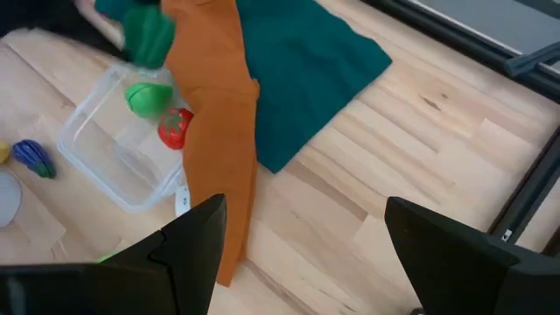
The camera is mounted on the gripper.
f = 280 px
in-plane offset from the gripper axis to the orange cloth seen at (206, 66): left 10.1 centimeters, then up 4.1 centimeters
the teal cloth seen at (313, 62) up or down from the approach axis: up
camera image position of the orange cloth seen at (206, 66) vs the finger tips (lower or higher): higher
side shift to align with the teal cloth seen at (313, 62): right 4.0 centimeters
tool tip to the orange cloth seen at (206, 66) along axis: 28.5 centimeters
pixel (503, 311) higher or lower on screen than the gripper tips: lower
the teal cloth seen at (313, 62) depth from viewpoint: 40.2 centimeters
